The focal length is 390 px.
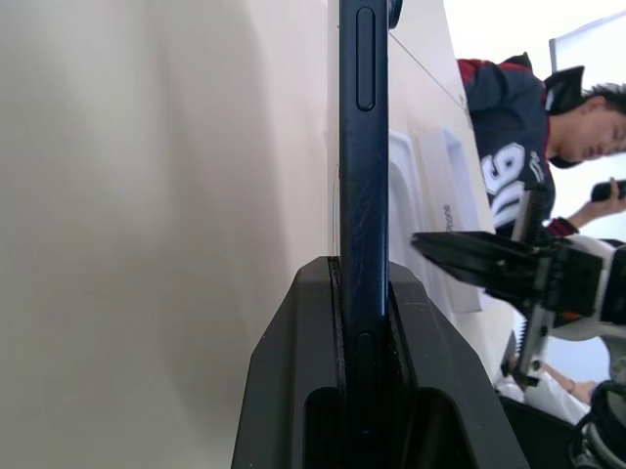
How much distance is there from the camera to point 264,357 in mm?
61

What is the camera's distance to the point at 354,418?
0.066 metres

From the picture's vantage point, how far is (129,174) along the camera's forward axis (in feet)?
0.379

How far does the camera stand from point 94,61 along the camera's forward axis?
0.113m

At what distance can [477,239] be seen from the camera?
217mm

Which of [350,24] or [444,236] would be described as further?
[444,236]

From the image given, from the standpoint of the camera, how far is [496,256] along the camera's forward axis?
21.6cm

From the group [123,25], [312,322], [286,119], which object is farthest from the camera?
[286,119]

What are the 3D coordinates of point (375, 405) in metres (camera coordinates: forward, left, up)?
(0.067, -0.011, -0.029)

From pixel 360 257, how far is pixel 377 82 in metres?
0.034

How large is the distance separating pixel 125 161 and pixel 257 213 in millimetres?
55

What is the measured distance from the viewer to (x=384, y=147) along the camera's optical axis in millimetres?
72

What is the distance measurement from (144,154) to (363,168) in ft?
0.265

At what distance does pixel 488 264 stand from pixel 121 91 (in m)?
0.195

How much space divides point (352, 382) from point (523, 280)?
186 millimetres

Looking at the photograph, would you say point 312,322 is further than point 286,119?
No

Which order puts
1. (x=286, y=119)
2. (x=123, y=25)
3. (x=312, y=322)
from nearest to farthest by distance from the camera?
(x=312, y=322) → (x=123, y=25) → (x=286, y=119)

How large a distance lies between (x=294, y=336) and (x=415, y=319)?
0.021 metres

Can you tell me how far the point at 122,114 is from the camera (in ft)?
0.386

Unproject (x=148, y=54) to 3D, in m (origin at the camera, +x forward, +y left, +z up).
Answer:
(0.130, 0.056, 0.062)

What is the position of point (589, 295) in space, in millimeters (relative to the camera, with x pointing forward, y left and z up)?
(213, -154, -34)

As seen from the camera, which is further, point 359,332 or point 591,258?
point 591,258

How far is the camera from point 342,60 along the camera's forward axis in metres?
0.074
